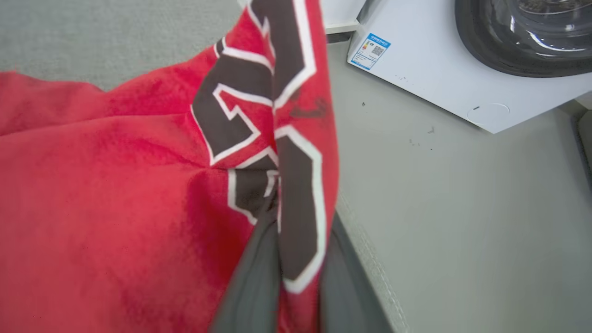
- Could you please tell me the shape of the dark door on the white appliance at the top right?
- Round
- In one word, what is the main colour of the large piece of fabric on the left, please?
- Red
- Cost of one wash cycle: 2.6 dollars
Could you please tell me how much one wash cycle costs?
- One wash cycle costs 2.6 dollars.
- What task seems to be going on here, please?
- Handling laundry with a gripper
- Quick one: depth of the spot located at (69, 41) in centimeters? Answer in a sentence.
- Looking through the camera, the spot located at (69, 41) is about 13.9 centimetres away.
